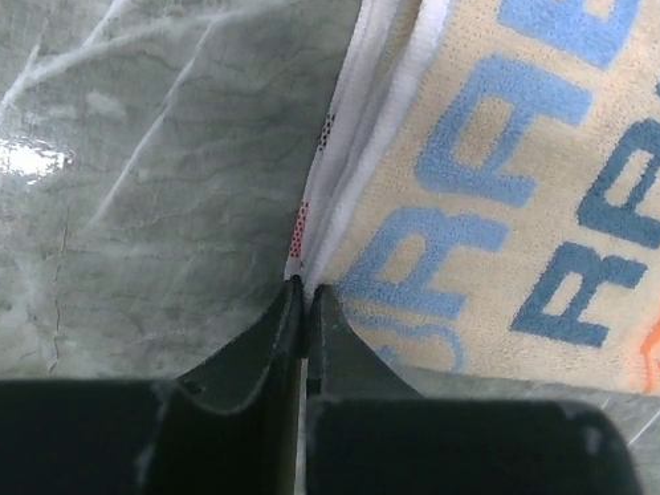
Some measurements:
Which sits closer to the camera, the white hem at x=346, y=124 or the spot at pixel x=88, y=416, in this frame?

the spot at pixel x=88, y=416

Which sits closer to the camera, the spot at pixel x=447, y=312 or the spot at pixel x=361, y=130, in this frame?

the spot at pixel x=361, y=130

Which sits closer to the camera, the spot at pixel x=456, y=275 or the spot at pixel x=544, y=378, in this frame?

the spot at pixel x=456, y=275

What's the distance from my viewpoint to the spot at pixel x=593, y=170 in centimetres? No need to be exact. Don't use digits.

fifteen centimetres

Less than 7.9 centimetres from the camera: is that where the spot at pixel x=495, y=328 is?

no

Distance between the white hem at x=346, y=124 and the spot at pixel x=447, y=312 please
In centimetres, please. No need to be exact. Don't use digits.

six centimetres

